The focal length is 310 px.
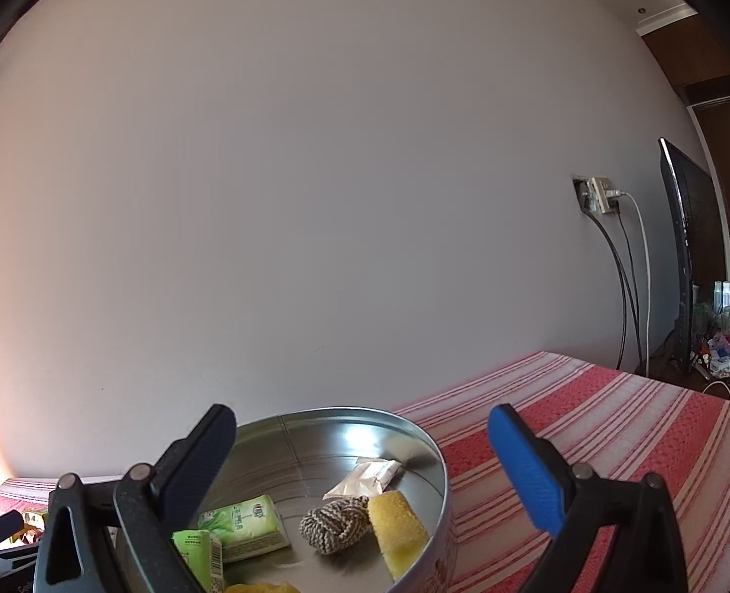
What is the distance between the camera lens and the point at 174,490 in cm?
5.6

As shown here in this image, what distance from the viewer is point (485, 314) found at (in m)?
0.441

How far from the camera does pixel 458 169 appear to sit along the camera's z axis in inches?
16.51

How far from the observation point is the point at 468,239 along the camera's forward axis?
428 millimetres

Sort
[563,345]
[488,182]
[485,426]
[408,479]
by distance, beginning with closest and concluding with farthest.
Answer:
1. [408,479]
2. [485,426]
3. [488,182]
4. [563,345]

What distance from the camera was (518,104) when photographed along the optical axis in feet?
1.468

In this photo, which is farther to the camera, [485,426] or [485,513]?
[485,426]

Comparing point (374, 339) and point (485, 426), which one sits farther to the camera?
point (374, 339)

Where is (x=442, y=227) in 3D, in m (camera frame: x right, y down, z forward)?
(0.110, -0.099, 0.417)

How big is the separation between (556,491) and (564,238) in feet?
1.853

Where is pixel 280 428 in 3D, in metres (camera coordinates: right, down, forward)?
(-0.096, 0.148, 0.312)

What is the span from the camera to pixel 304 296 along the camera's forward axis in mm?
377

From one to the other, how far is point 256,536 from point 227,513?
0.139ft

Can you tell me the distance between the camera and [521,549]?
0.130 metres

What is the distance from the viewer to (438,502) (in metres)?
0.202

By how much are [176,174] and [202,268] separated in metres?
0.138

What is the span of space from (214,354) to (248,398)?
0.073 metres

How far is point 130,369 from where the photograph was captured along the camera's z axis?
0.322 metres

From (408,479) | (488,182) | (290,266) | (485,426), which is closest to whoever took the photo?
(408,479)

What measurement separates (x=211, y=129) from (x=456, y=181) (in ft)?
1.174

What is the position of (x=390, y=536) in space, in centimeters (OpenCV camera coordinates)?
(1.3, 11.4, 11.2)

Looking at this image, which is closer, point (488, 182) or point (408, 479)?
point (408, 479)

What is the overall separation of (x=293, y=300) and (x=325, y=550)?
28.3 cm
